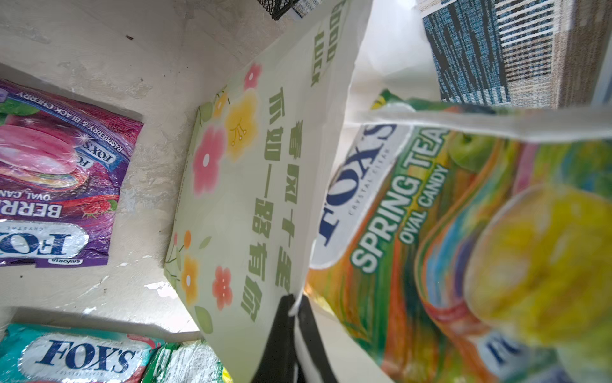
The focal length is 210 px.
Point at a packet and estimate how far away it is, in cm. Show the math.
Pixel: (67, 142)
Edge pixels: (71, 100), (71, 266)
Apparent size = 266 - 100 = 166 px
Actual size ≈ 15.1 cm
Depth = focal length * actual size / apparent size = 210 * 15.1 / 166 = 19.1 cm
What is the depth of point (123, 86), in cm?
24.1
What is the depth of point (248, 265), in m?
0.117
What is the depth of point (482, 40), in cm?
39.7
